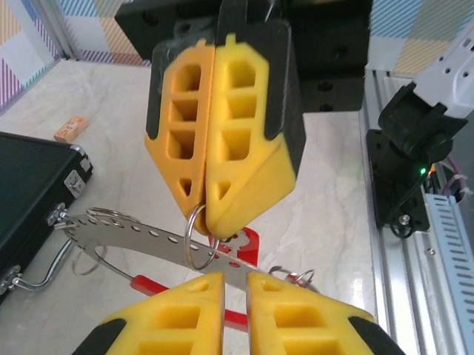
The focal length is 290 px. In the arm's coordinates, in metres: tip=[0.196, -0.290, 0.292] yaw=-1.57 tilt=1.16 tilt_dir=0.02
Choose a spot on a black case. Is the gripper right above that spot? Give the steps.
Black case: at (45, 174)
Going straight down, the gripper lands: below the picture
Error right in the picture ≈ -0.267 m
Error up in the picture ≈ 0.232 m
Picture right, in the arm's axes = (cos(yaw), sin(yaw)) = (cos(-1.57), sin(-1.57)) = (0.001, -1.000)
Picture up, in the arm's axes = (-sin(yaw), cos(yaw)) = (1.000, 0.001)
Move = error right · picture right + error up · picture up = -0.267 · (0.001, -1.000) + 0.232 · (1.000, 0.001) = (0.232, 0.267) m
Goal = tip + move = (0.196, -0.290) + (0.232, 0.267) = (0.428, -0.023) m
Distance to move = √(0.232² + 0.267²) = 0.354 m
Lined up (within 0.02 m)? 0.354 ≥ 0.02, so no
